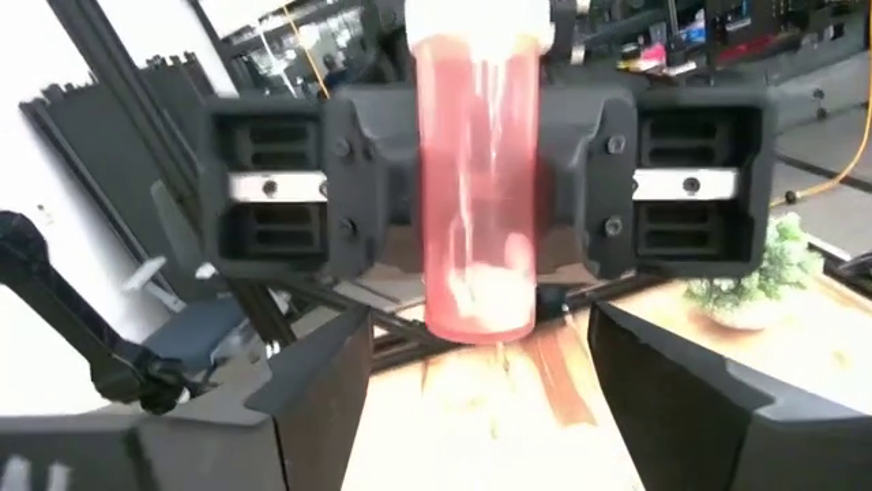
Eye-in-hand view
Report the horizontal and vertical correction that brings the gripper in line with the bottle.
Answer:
Correction is 4 mm to the left and 45 mm up.
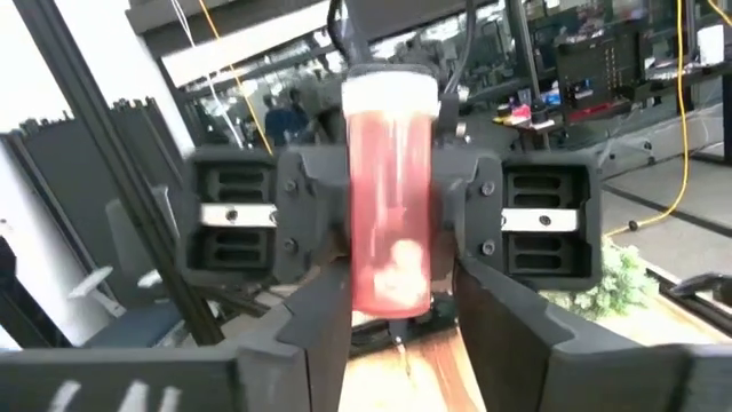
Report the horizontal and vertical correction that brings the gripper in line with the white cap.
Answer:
Correction is 6 mm to the left and 49 mm up.
